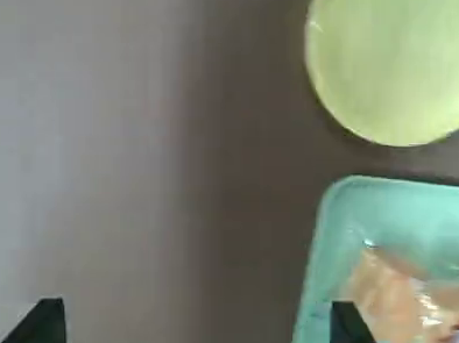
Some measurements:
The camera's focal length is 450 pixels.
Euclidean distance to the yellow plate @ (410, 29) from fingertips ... 13.3in.
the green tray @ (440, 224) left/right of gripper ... Right.
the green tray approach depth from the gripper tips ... 11.4in.
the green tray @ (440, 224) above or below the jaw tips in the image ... Above.
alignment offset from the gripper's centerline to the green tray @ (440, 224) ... 8.6in to the right; 1.9in down.
